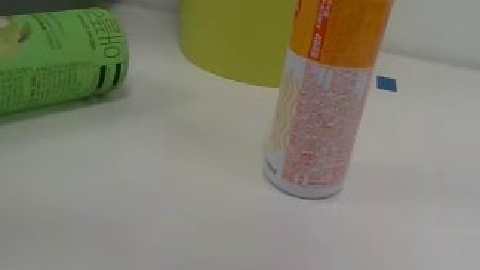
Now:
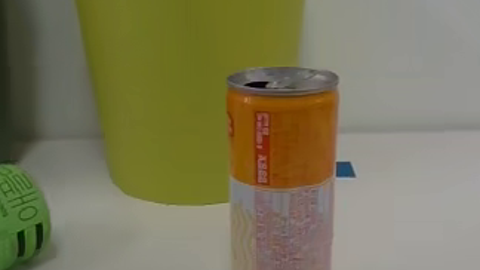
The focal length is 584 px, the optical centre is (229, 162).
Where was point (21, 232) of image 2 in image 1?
[103, 66]
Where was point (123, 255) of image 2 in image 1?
[181, 108]
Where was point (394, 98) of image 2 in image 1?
[453, 32]
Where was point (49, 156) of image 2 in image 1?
[127, 18]
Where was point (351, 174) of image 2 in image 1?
[393, 89]
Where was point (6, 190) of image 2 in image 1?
[98, 29]
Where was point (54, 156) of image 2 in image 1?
[131, 19]
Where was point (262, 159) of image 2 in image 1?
[318, 37]
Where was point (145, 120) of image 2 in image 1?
out of view
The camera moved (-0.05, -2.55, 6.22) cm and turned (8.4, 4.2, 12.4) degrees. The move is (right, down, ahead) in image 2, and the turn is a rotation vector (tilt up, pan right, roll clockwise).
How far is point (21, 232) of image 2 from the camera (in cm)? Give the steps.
Same point in image 1: (103, 66)
Lens distortion: small
Corrected for the turn = (103, 66) rotated by (-8.4, -4.2, -12.4) degrees = (50, 185)
Shift in y = 185 - 232 = -47 px
Pixels from centre = 185 - 162 = 23 px
Depth = (focal length · move down - pixels from centre · move ahead) / shift = (584 · (-2.55) - 23 · 6.22) / (-47) = (-1489.2 - 143.06) / (-47) = -1632.26 / (-47) = 34.7 cm
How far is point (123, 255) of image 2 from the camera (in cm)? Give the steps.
Same point in image 1: (181, 108)
Lens distortion: small
Corrected for the turn = (181, 108) rotated by (-8.4, -4.2, -12.4) degrees = (137, 209)
Shift in y = 209 - 255 = -46 px
Pixels from centre = 209 - 162 = 47 px
Depth = (focal length · move down - pixels from centre · move ahead) / shift = (584 · (-2.55) - 47 · 6.22) / (-46) = (-1489.2 - 292.34) / (-46) = -1781.54 / (-46) = 38.7 cm
